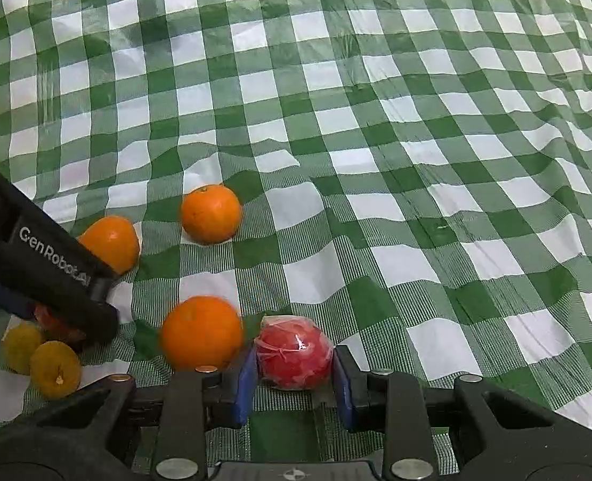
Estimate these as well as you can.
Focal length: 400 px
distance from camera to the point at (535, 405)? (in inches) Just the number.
2.8
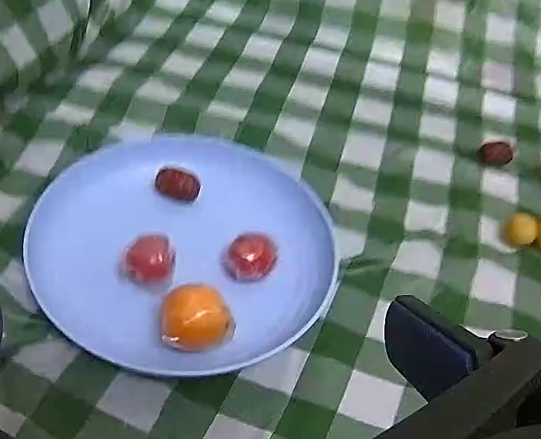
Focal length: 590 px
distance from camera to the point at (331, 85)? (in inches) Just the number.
21.3
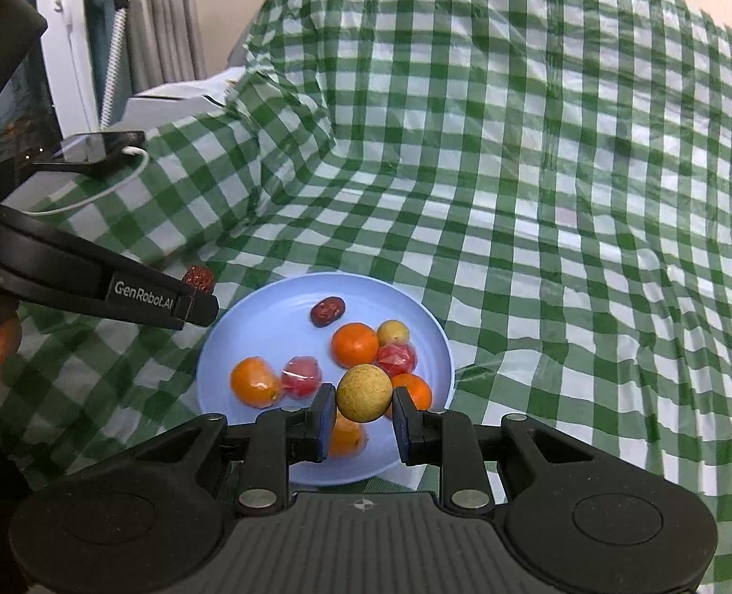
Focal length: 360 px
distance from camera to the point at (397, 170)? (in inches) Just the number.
20.8
